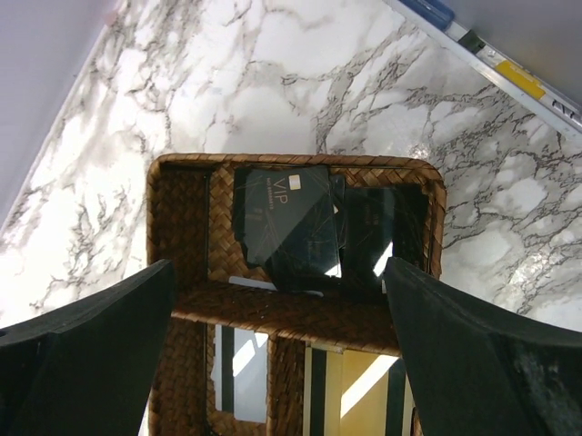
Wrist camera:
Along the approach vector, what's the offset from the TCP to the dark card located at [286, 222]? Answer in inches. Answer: 4 in
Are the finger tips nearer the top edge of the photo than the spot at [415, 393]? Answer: yes
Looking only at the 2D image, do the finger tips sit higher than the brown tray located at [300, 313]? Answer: yes
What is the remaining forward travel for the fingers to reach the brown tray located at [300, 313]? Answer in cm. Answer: 3 cm
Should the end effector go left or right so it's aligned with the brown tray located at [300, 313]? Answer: right
